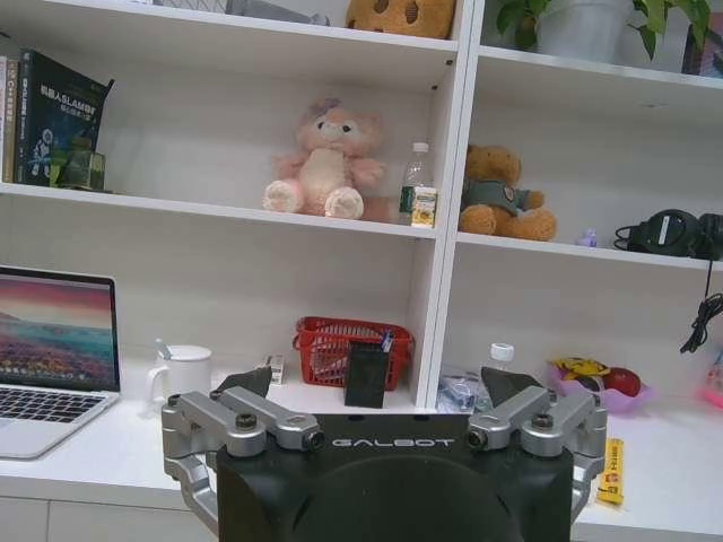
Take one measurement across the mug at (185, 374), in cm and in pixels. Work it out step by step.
Real span ≈ 9.7 cm
Edges: (147, 374), (210, 374)
Span in pixels = 210 - 147 = 63 px
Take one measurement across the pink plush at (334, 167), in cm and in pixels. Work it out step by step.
Real span ≈ 18.4 cm
Edges: (299, 153), (378, 186)
Span in pixels = sqrt((378 - 299)^2 + (186 - 153)^2) = 86 px
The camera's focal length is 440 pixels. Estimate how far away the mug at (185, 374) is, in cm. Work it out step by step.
Distance = focal length * real span / span in pixels = 440 * 9.7 / 63 = 67.7 cm
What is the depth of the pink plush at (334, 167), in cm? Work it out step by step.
Distance = focal length * real span / span in pixels = 440 * 18.4 / 86 = 94.1 cm
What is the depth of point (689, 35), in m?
0.922
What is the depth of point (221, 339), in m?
1.066
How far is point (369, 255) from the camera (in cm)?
106.5
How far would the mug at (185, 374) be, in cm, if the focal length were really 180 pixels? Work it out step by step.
Distance = focal length * real span / span in pixels = 180 * 9.7 / 63 = 27.7 cm
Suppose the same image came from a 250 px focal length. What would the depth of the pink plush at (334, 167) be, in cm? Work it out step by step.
Distance = focal length * real span / span in pixels = 250 * 18.4 / 86 = 53.5 cm
